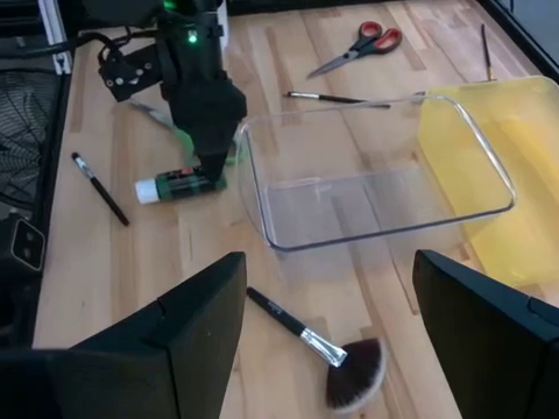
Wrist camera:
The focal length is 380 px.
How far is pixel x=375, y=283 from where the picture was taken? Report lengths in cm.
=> It's about 39.6 centimetres away.
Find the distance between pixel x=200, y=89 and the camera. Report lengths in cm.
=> About 31.7 centimetres from the camera.
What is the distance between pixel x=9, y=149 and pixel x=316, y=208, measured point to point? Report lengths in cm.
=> Around 110.9 centimetres, point to point.
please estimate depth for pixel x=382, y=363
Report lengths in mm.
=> Looks like 344 millimetres.
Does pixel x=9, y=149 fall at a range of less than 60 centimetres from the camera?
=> no
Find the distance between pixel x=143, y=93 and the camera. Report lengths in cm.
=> Approximately 55.5 centimetres.
